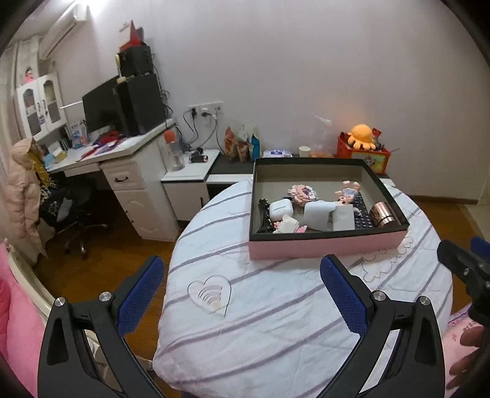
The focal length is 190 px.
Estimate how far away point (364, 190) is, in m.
0.39
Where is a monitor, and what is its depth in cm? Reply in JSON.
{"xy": [104, 113], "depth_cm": 108.2}
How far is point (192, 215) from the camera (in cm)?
127.7
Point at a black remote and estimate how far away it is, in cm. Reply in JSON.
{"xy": [363, 214], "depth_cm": 31.0}
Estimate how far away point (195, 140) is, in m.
1.32
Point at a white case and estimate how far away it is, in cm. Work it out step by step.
Position in the image: (280, 208)
Edge pixels: (269, 213), (292, 206)
Size in pixels = √((292 - 269)² + (213 - 206)²) = 24 px
Real size ≈ 4.2 cm
Distance from the camera = focal length × real size / size in pixels = 190 × 4.2 / 24 = 33.2 cm
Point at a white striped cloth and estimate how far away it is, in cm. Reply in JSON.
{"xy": [276, 306], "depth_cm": 22.5}
